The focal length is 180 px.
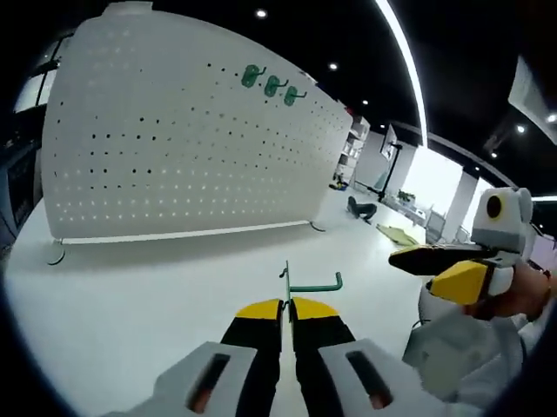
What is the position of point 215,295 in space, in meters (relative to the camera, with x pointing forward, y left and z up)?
(0.230, 0.095, -0.118)

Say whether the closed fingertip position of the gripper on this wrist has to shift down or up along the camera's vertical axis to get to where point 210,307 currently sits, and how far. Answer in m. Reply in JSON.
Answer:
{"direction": "down", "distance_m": 0.076}

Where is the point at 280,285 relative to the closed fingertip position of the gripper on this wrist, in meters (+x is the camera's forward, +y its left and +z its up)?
(0.171, 0.001, -0.073)

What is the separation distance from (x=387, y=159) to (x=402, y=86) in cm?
199.0

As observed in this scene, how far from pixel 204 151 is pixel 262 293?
24.8cm

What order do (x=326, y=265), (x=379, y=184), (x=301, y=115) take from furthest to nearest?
1. (x=379, y=184)
2. (x=326, y=265)
3. (x=301, y=115)

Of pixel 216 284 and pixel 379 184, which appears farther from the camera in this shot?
pixel 379 184

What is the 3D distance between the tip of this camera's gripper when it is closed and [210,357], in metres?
0.082

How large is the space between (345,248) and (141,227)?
19.93 inches

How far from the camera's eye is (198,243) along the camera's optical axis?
0.321 metres

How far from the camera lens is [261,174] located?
1.248 ft

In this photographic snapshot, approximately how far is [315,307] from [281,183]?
1.213ft

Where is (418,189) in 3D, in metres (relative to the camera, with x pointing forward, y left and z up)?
(4.158, -3.845, 0.651)

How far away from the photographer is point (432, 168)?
383.7 centimetres

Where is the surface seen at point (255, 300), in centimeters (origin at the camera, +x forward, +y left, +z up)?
(24.8, 4.0, -12.9)

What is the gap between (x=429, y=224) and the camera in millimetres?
2757

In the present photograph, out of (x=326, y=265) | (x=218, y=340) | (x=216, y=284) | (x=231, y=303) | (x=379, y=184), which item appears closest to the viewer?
(x=218, y=340)

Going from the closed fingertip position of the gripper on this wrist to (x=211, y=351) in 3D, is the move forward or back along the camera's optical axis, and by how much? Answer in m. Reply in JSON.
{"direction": "back", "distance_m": 0.075}

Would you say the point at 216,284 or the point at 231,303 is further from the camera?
the point at 216,284

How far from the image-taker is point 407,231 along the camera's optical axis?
3.374 ft

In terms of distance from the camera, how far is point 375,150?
4.821 m

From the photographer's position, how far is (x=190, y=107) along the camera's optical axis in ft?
0.722

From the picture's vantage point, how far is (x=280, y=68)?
271 mm

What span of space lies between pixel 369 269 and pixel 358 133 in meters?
4.818

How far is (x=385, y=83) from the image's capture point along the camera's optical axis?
2528 millimetres

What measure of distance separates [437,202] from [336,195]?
4608 millimetres

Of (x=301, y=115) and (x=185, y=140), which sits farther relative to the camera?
(x=301, y=115)
